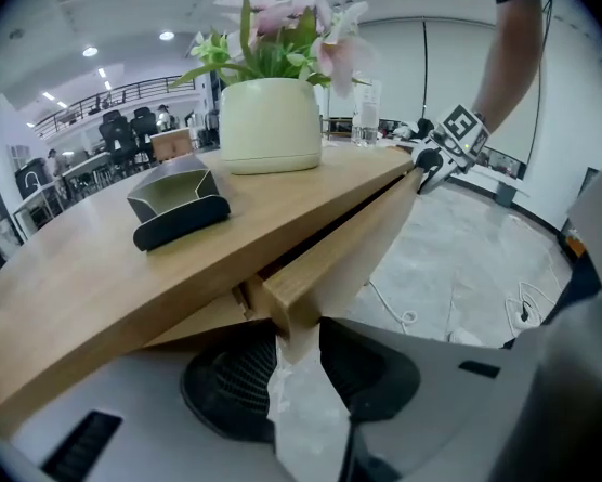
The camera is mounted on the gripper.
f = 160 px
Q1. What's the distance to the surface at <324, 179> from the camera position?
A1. About 12cm.

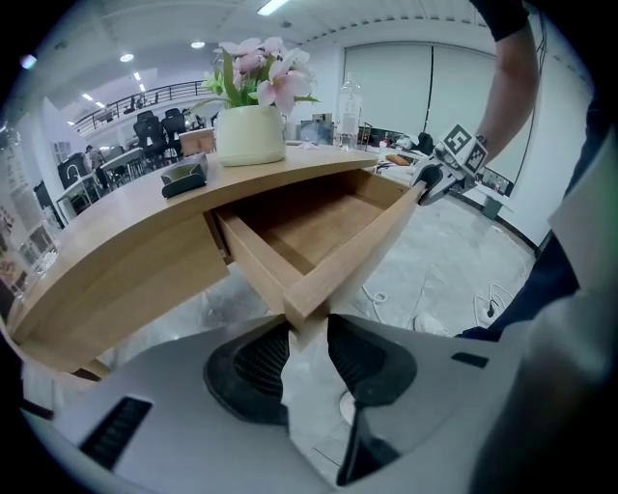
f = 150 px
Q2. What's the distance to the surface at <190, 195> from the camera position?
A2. About 11cm.

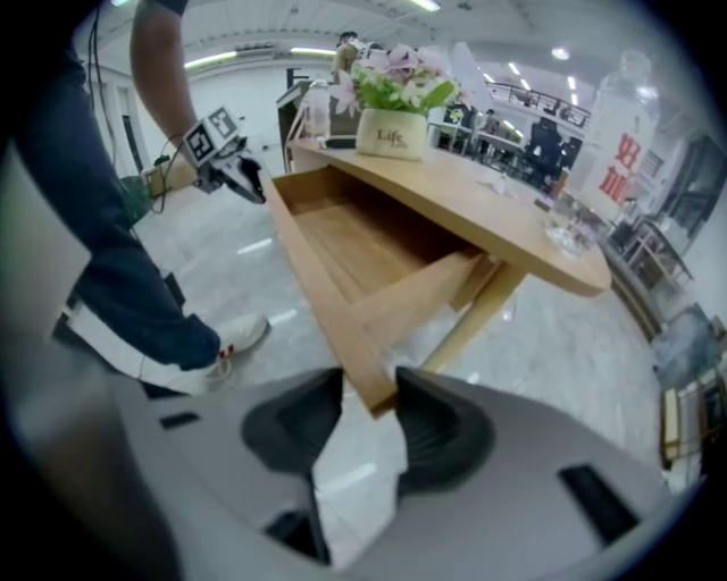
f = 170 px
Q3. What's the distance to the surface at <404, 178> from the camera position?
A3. About 17cm.

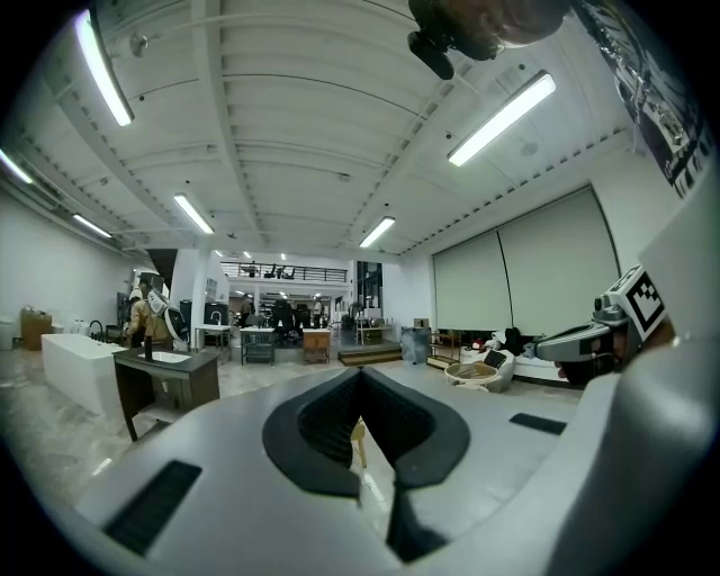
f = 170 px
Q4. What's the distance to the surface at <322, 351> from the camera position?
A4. About 392cm.

